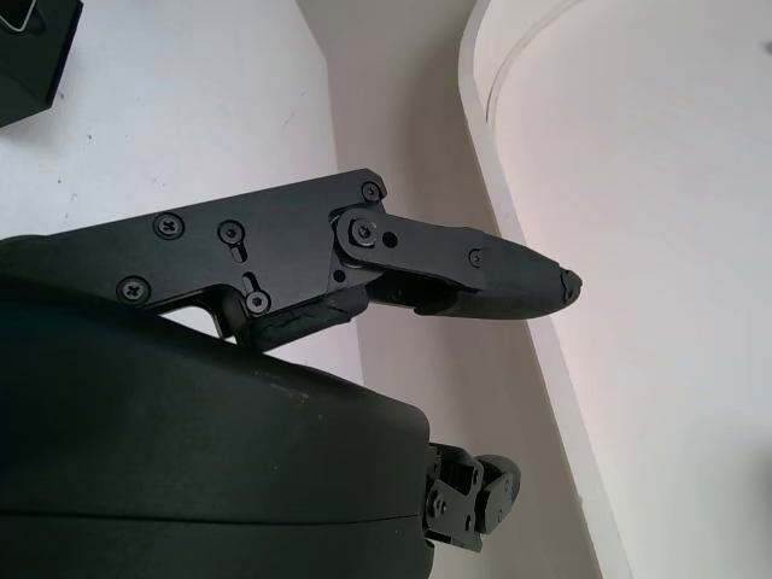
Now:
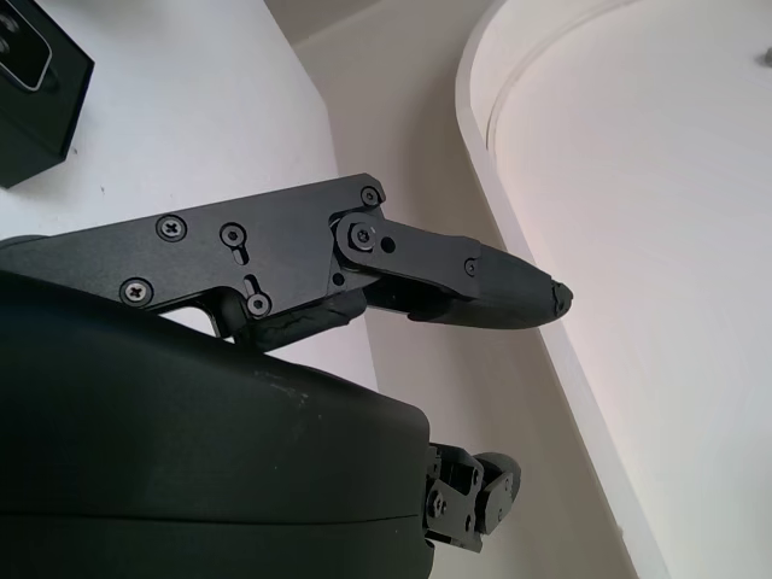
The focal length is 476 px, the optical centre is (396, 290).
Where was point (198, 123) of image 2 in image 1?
[192, 72]
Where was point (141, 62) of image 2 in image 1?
[134, 2]
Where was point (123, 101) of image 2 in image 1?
[114, 45]
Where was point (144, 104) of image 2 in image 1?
[135, 48]
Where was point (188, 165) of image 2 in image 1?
[180, 117]
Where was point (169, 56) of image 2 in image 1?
out of view
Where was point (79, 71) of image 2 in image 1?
[67, 12]
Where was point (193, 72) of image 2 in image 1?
[188, 17]
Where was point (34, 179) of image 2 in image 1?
[18, 123]
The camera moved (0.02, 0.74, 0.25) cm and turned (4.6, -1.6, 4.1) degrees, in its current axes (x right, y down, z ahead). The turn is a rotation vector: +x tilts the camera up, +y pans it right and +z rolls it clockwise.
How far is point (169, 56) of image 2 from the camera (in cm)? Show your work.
Match in image 1: out of view, so can't triangulate
Estimated depth ~ 43.4 cm
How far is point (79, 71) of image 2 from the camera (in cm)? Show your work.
Match in image 1: (67, 12)
Lens distortion: small
Corrected for the turn = (67, 12) rotated by (-4.6, 1.6, -4.1) degrees = (82, 87)
Parallax in y = 87 - 71 = 16 px
Pixels from centre = 87 - 290 = -203 px
Depth = (focal length * move down - pixels from centre * move ahead) / parallax = (476 * 0.74 - (-203) * 0.25) / 16 = (352.24 - (-50.75)) / 16 = 402.99 / 16 = 25.2 cm
